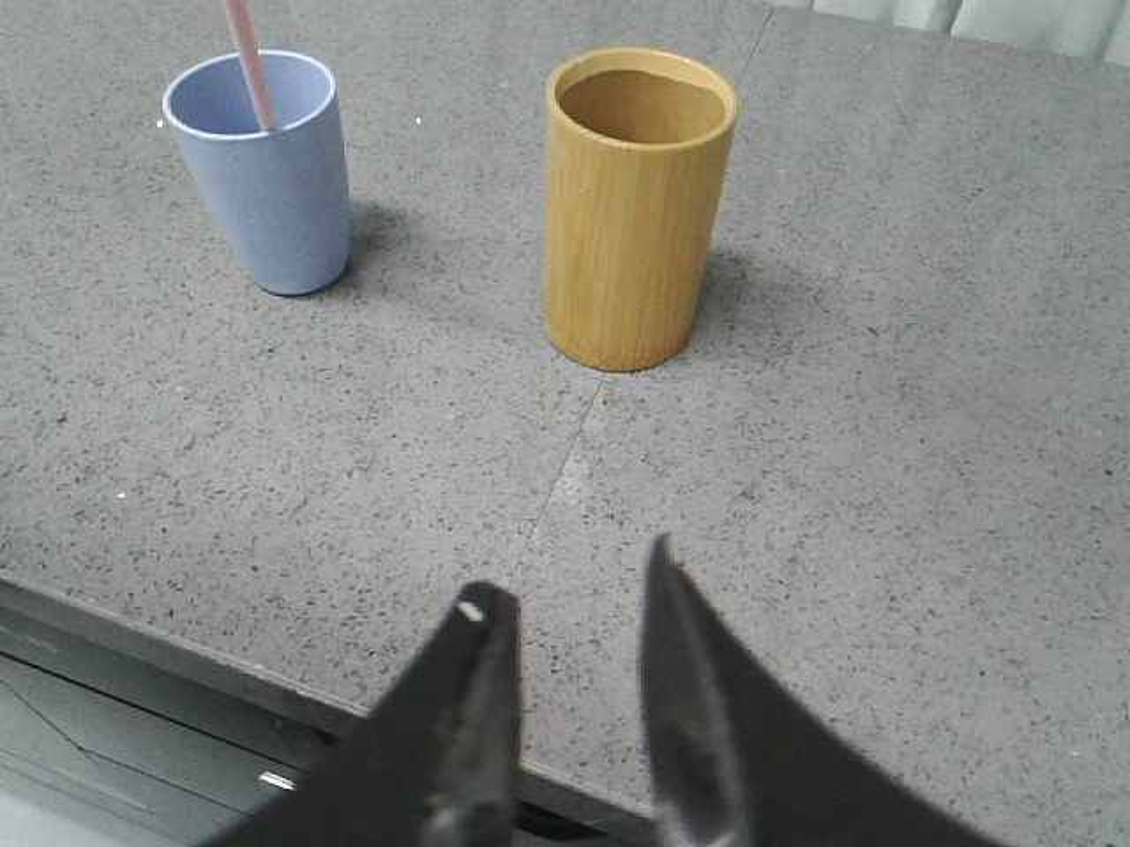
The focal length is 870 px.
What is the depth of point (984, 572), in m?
0.369
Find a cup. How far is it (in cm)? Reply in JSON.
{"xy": [267, 172], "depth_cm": 40.1}
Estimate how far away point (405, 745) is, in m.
0.075
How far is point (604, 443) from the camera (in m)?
0.410
